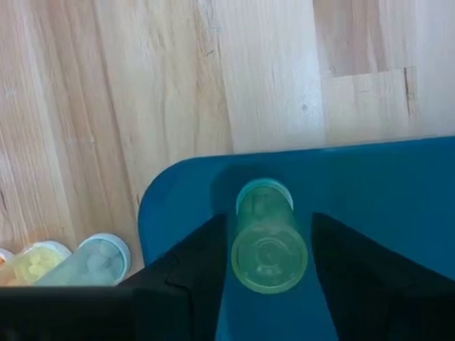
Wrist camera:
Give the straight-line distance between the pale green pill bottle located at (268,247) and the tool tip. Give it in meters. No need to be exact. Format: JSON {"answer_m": 0.02}
